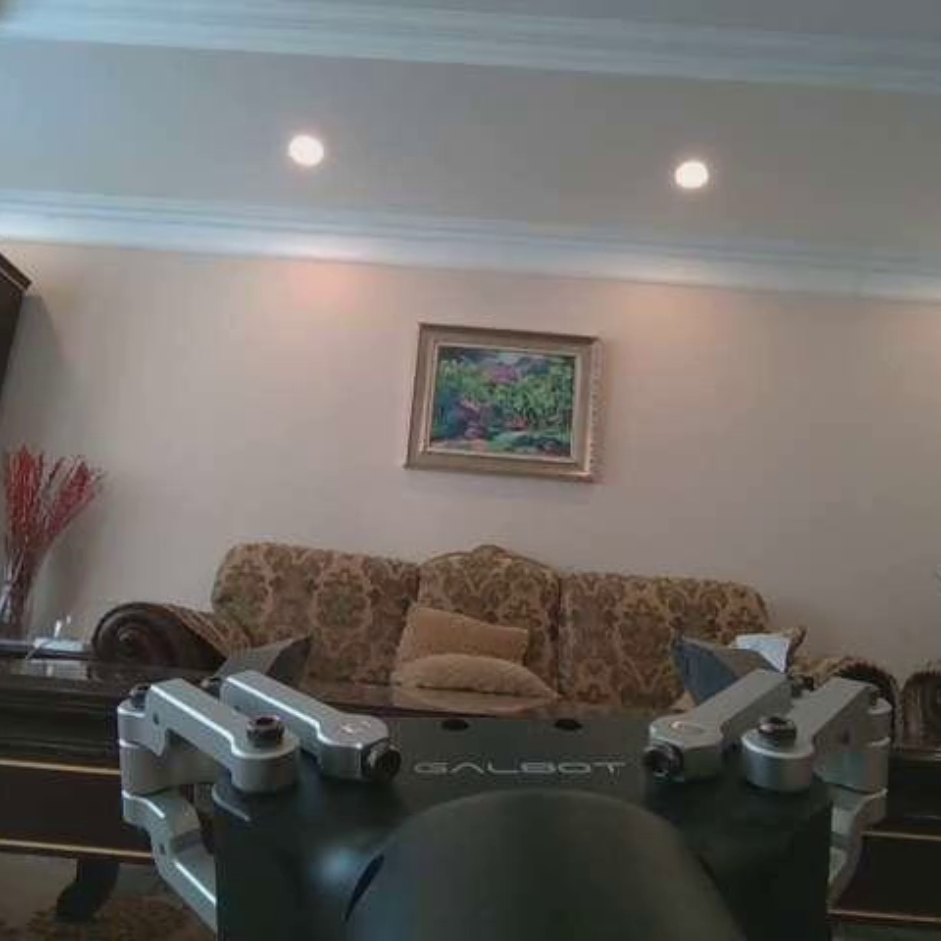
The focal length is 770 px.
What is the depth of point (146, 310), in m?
3.427
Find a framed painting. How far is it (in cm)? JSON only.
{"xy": [506, 402], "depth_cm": 330.8}
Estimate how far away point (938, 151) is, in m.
2.796
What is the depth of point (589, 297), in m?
3.444
